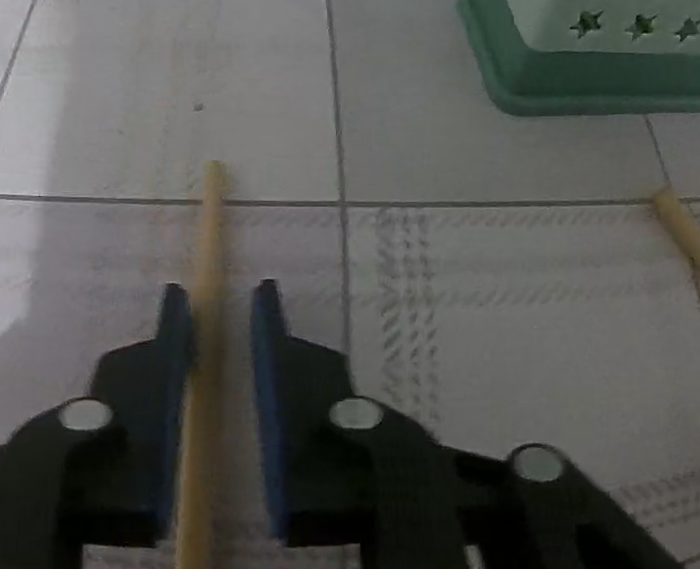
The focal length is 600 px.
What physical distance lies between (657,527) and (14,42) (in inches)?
9.10

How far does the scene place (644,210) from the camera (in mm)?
158

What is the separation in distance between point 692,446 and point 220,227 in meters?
0.136

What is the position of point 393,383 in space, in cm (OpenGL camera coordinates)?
(1.0, -2.2, -13.3)

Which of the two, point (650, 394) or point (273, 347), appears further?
point (650, 394)

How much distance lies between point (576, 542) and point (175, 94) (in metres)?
0.145

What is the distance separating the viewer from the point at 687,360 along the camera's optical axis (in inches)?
5.61

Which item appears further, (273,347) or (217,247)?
(217,247)

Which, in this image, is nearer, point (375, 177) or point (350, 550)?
point (350, 550)

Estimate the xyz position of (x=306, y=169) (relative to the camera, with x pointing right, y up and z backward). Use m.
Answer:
(-0.011, 0.029, -0.150)

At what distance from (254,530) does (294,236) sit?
6.9 cm

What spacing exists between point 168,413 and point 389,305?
68 mm

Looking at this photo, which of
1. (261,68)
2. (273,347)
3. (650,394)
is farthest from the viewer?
(261,68)

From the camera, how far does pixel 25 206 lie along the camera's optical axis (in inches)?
5.39

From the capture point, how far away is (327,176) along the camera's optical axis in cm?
15.0

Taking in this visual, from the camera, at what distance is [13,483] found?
0.064 meters

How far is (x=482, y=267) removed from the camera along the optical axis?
14.6 cm

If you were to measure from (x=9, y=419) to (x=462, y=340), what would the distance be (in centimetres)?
10.5

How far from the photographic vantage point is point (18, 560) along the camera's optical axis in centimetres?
5.4

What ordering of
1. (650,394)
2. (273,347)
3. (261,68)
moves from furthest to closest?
(261,68) > (650,394) > (273,347)

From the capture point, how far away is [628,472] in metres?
0.130

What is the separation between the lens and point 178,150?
0.487 feet

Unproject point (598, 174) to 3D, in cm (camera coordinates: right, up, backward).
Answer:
(7.3, 2.8, -16.0)
